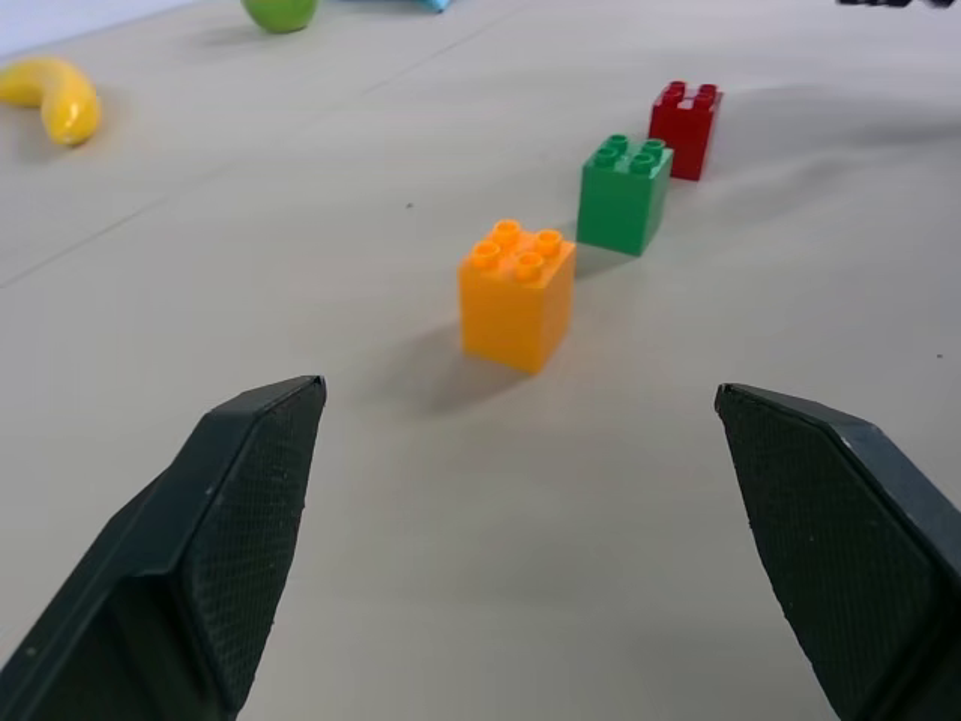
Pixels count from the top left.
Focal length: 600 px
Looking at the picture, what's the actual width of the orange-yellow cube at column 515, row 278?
Approximately 4.0 centimetres
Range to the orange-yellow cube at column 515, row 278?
Approximately 18.8 centimetres
